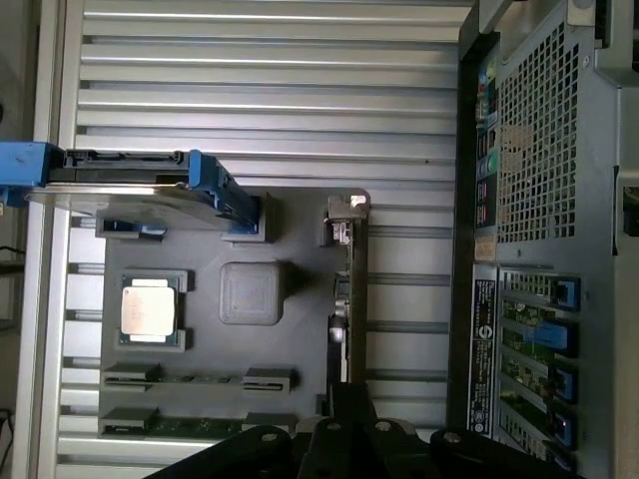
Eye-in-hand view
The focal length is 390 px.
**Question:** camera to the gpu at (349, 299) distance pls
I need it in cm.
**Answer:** 25 centimeters

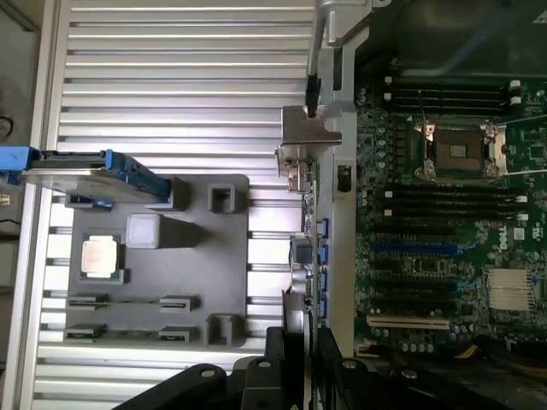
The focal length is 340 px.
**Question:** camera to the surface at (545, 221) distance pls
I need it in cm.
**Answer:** 38 centimeters

